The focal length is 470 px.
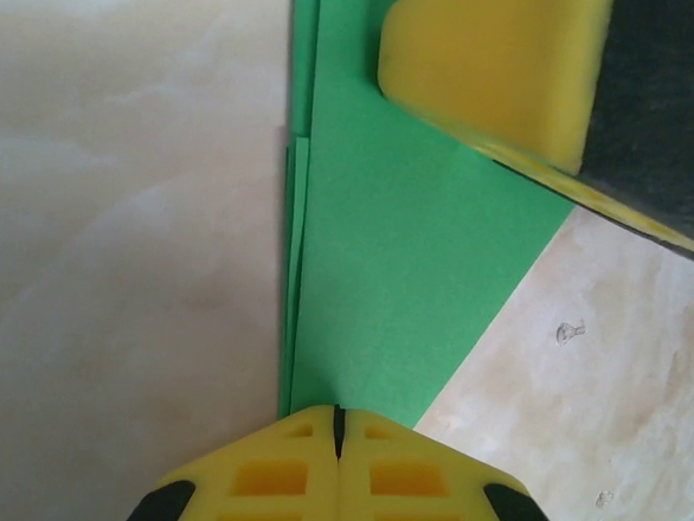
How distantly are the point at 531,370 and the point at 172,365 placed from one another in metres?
0.097

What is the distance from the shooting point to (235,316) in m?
0.082

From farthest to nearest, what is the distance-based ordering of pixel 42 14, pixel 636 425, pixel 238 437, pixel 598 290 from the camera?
pixel 636 425 → pixel 598 290 → pixel 238 437 → pixel 42 14

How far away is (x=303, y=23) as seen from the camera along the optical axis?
81mm

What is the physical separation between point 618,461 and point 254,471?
0.150m

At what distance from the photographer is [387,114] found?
91 mm

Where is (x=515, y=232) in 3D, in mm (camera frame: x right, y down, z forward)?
(42, -7, 116)

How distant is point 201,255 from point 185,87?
2.7 cm

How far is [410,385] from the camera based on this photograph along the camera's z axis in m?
0.105

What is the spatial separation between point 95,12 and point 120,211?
0.028 meters

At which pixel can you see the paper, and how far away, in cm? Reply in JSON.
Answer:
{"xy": [402, 248], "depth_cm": 9.7}

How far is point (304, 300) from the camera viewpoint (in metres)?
0.087

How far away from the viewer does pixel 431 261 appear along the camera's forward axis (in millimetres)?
102

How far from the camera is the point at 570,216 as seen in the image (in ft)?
0.429

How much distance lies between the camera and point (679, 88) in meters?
0.057

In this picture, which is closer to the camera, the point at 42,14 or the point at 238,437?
the point at 42,14

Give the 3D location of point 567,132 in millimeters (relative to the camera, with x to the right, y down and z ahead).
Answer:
(29, -17, 61)

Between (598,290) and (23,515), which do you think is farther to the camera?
(598,290)
